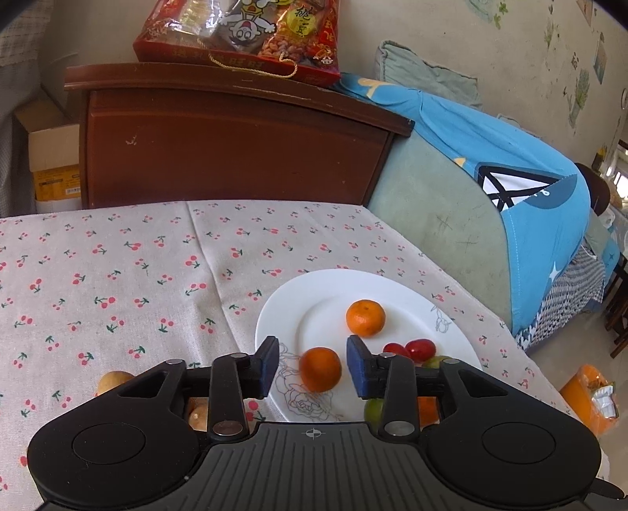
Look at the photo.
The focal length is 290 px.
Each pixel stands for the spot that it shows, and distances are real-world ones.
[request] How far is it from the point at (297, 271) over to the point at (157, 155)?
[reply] 22.2 centimeters
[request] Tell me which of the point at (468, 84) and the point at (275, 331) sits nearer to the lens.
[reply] the point at (275, 331)
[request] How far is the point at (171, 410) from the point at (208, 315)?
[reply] 15.2 centimeters
